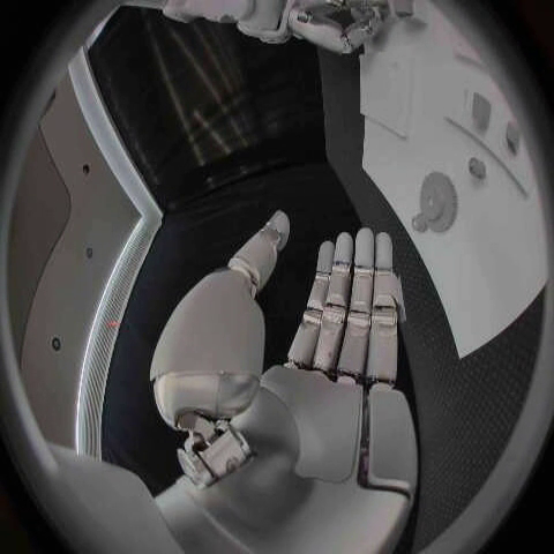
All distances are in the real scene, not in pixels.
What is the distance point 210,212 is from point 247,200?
1.161ft

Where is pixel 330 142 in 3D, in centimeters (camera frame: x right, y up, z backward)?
(22.9, 48.2, -58.0)

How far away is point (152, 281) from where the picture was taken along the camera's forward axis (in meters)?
1.049

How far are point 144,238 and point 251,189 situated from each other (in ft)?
3.816

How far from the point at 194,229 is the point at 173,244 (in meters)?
0.229

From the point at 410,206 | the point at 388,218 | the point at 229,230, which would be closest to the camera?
the point at 410,206

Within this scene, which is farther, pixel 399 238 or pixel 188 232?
pixel 188 232

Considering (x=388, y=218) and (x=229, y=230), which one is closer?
(x=388, y=218)

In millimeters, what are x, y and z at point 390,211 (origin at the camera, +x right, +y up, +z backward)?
(226, 107, -261)

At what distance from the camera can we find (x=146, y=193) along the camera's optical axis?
1.201 metres

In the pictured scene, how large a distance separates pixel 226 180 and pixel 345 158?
1.275 m

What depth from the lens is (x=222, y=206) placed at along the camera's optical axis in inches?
50.22

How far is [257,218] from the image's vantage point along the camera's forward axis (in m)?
1.069

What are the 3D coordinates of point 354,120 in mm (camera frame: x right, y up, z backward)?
(201, 334, -309)

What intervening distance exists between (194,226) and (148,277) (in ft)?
1.821

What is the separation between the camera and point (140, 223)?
46.39 inches

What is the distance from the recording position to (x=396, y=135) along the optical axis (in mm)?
175

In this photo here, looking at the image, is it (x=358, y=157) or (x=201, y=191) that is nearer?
(x=358, y=157)

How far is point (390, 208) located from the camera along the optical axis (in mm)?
258

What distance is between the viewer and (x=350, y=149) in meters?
0.397

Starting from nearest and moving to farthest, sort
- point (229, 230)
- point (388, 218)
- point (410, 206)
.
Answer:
point (410, 206) → point (388, 218) → point (229, 230)

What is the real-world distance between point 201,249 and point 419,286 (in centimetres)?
118.8

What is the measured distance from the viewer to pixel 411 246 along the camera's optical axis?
0.212 meters
